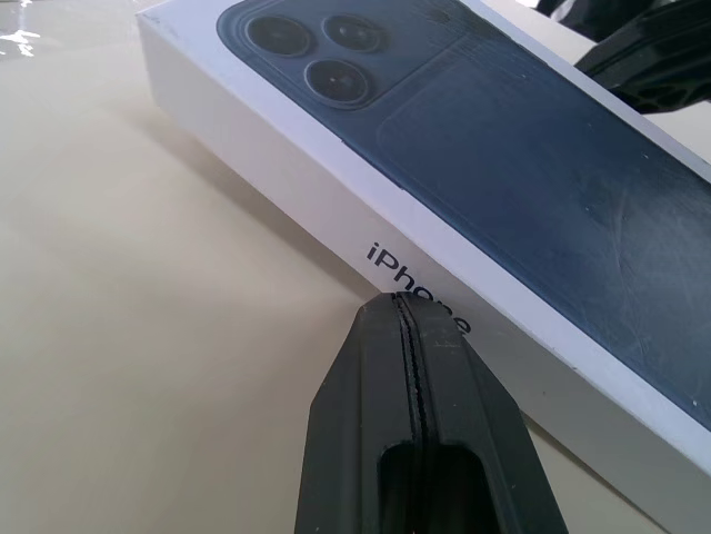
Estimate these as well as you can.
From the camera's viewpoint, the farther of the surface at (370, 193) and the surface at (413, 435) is the surface at (370, 193).
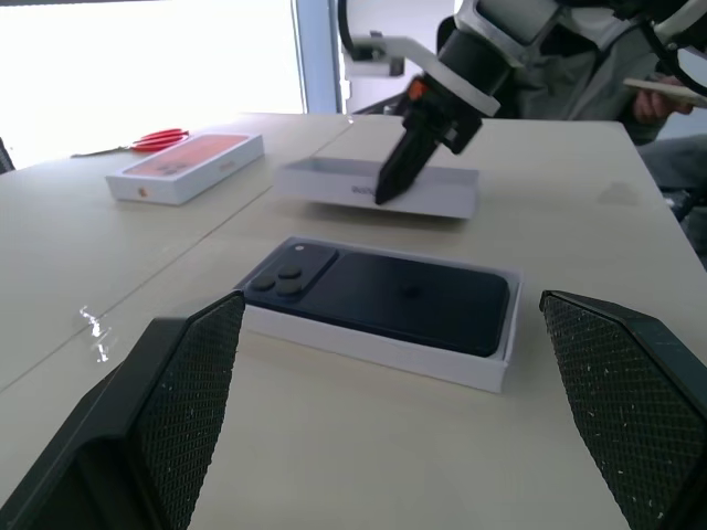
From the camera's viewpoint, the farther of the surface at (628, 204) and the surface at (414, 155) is the surface at (628, 204).
